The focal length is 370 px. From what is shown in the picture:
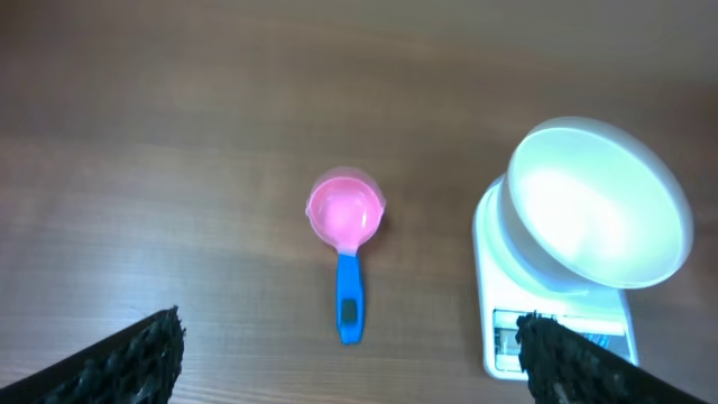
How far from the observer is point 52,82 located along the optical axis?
43.4cm

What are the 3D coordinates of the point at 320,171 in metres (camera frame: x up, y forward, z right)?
(0.037, 0.422, -0.046)

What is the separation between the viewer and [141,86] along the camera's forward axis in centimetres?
44.6

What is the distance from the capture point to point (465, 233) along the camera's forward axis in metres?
0.407

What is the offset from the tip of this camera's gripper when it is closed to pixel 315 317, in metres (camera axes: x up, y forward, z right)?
(-0.075, 0.252, -0.041)

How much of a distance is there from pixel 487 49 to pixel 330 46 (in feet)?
0.798

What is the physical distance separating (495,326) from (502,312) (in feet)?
0.049

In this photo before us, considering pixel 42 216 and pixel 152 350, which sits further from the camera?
pixel 42 216

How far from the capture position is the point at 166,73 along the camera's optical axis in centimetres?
46.1

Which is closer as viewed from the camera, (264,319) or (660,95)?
(264,319)

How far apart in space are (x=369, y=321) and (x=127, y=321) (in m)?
0.221

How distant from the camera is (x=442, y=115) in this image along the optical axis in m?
0.487

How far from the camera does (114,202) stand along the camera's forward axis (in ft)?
1.226

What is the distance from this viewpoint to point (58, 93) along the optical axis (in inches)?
16.81

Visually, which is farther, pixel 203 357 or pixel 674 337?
pixel 674 337

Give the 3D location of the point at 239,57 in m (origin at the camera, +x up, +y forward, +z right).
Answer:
(0.196, 0.489, -0.162)

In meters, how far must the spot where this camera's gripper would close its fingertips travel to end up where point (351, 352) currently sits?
0.263

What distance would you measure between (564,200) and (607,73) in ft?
1.054

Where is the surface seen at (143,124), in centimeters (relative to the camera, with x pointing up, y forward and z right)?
(9.3, 42.2, -25.3)

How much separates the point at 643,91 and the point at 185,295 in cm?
69.8

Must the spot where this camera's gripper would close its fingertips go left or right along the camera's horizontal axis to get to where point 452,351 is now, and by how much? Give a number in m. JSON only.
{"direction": "right", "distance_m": 0.090}

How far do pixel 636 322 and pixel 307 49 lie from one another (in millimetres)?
520

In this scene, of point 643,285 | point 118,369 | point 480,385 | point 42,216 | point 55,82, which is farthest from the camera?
point 55,82

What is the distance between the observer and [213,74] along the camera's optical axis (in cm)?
46.9

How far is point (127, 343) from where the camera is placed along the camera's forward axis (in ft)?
0.243

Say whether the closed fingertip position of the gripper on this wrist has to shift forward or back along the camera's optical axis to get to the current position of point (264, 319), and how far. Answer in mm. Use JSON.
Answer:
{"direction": "forward", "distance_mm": 245}

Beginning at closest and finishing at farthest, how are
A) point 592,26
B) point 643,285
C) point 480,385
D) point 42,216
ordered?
point 643,285
point 480,385
point 42,216
point 592,26
